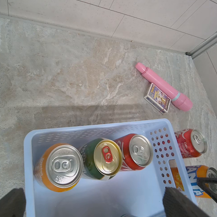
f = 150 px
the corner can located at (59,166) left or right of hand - left
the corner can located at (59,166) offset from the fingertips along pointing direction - 9 centimetres
